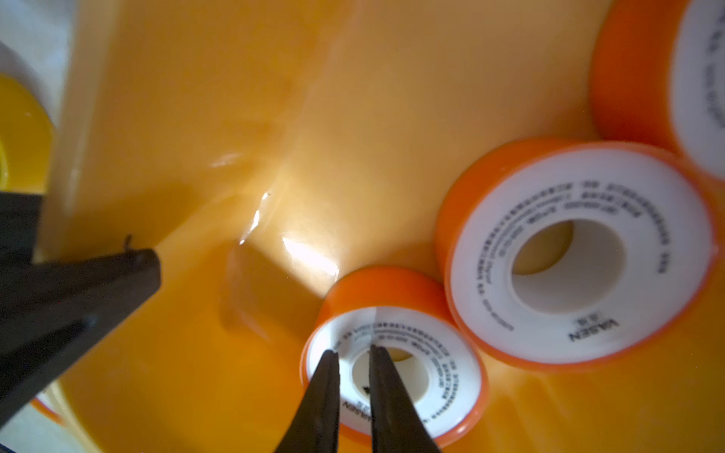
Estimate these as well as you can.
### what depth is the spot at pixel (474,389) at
Close to 10.1 centimeters.

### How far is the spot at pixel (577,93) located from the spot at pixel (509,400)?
Close to 11.8 centimeters.

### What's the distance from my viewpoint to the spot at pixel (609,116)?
That's 8.1 centimeters.

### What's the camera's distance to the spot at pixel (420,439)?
I'd say 5.9 centimeters.

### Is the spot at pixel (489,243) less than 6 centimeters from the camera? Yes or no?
No

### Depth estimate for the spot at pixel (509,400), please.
11.3 centimeters from the camera.

